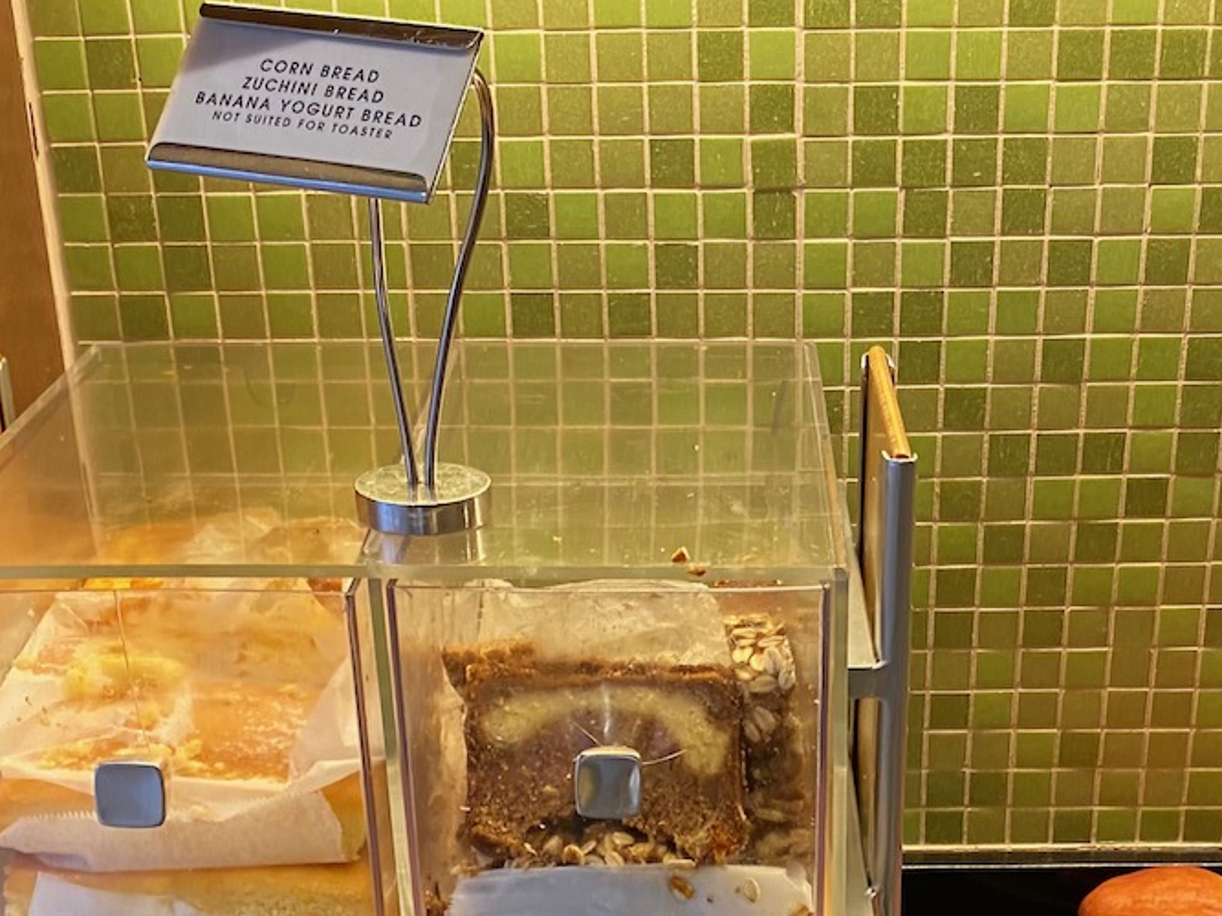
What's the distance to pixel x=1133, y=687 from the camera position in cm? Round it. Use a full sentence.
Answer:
The distance between the lens and pixel x=1133, y=687 is 126 cm.
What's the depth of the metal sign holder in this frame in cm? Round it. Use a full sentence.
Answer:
Measured from the camera, the metal sign holder is 94 cm away.
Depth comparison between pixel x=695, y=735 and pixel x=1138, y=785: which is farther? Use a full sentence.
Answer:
Of pixel x=695, y=735 and pixel x=1138, y=785, the one farther from the camera is pixel x=1138, y=785.
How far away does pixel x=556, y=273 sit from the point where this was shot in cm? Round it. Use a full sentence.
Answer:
The distance from the camera to pixel x=556, y=273 is 118 cm.
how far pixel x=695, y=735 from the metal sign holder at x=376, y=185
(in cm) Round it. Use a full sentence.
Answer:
Pixel x=695, y=735 and the metal sign holder at x=376, y=185 sit about 20 cm from each other.
